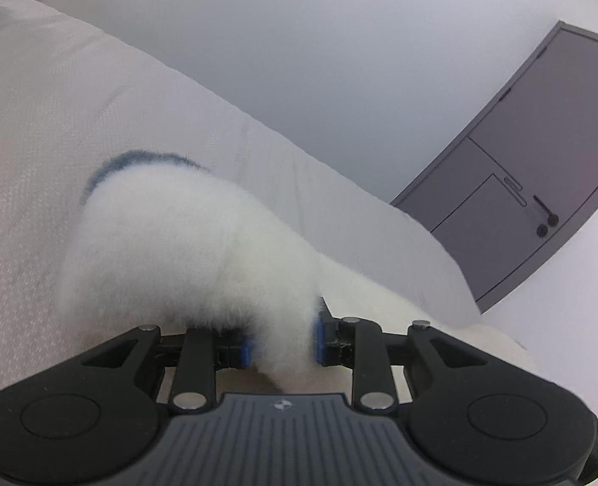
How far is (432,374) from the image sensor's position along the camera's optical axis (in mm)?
69

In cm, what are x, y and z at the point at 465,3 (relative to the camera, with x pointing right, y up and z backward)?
(80.8, 110.6, -99.4)

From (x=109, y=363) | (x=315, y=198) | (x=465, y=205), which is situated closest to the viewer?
(x=109, y=363)

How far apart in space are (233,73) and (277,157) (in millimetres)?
897

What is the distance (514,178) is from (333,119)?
930 millimetres

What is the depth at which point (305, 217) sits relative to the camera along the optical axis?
45.1cm

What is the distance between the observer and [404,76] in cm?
127.3

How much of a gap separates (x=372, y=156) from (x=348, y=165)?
0.442 ft

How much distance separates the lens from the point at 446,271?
29.82 inches

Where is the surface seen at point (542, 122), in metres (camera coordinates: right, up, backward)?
(1.220, 0.568, -1.113)

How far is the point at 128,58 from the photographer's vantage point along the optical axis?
1.437ft

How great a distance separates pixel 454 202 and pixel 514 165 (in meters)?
0.39

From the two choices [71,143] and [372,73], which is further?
[372,73]

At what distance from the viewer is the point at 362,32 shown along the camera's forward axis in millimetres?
1113

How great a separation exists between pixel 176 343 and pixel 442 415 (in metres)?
0.08

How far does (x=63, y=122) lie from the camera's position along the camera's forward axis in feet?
0.81

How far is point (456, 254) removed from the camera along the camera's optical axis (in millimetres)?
1389

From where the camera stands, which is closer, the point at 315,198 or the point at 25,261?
the point at 25,261

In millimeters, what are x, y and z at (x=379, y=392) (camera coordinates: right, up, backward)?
(18, -34, -64)

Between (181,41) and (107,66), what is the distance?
0.89 metres

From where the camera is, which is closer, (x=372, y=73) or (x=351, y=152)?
(x=372, y=73)

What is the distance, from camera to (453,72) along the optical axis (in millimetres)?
1259

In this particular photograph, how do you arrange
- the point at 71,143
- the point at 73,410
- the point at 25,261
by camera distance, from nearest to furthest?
the point at 73,410 → the point at 25,261 → the point at 71,143
